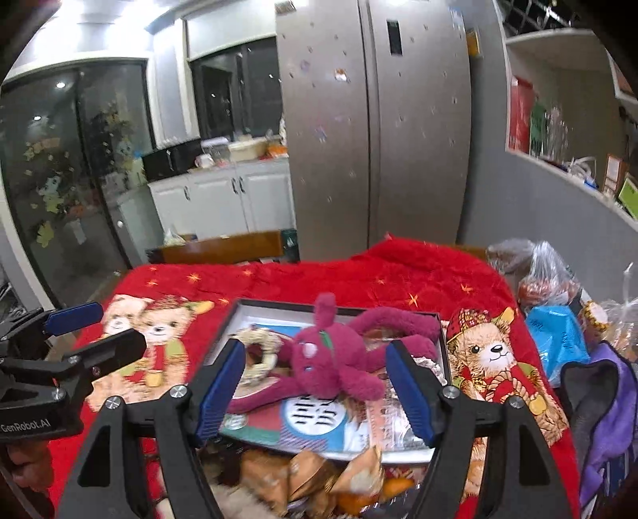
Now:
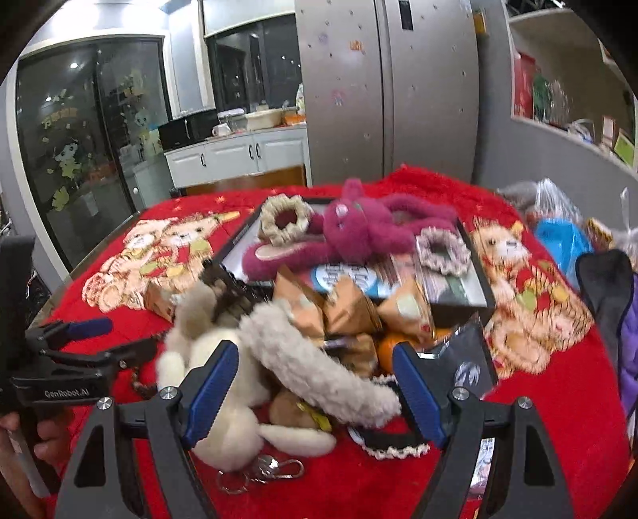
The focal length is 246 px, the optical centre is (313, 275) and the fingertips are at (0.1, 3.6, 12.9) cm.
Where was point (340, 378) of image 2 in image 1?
out of view
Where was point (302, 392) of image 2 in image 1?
out of view
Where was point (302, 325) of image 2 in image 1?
[268, 499]
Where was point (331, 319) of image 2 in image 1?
[293, 488]
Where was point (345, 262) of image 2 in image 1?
[315, 395]
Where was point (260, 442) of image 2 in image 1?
out of view
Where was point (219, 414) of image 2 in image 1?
out of view
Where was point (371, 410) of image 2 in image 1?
out of view
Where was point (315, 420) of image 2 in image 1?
out of view
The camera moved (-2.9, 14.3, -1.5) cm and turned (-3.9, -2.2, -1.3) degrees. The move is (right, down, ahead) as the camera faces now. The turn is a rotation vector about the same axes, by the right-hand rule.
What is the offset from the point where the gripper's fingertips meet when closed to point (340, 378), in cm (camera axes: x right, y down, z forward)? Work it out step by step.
Match in image 1: out of view, so can't triangulate
Depth by eye: about 13.5 cm
Right of the camera: about 1.6 cm
Down from the camera: about 6.1 cm
From the fingertips = (right, down, depth) - fingertips = (1.6, 6.1, 13.5) - (0.1, 3.6, 12.9) = (1.5, 2.5, 0.6) cm
Is that point where the fingertips would close? no
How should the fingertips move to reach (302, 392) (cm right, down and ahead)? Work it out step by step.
Match in image 1: out of view, so can't triangulate
Depth by eye: about 13.7 cm
Right of the camera: about -0.7 cm
Down from the camera: about 7.0 cm
From the fingertips = (right, down, depth) - fingertips = (-0.7, 7.0, 13.7) - (0.1, 3.6, 12.9) = (-0.8, 3.4, 0.8) cm
Is that point where the fingertips would close? no
